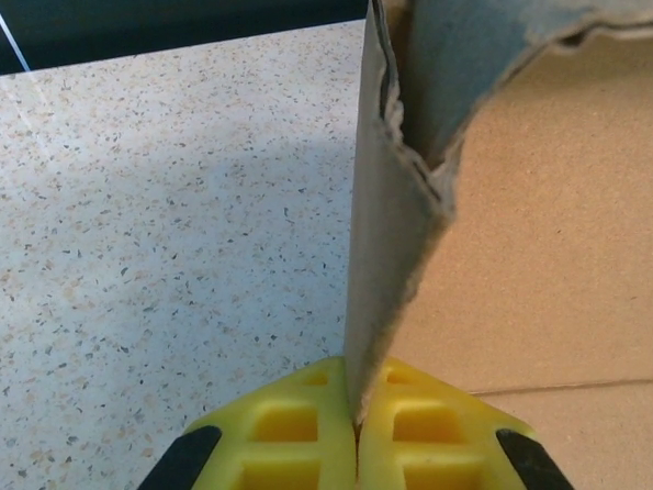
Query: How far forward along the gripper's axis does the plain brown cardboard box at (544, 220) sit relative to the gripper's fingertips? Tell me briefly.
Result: Around 5.1 cm to go.
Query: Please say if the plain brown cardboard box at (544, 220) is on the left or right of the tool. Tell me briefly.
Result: right
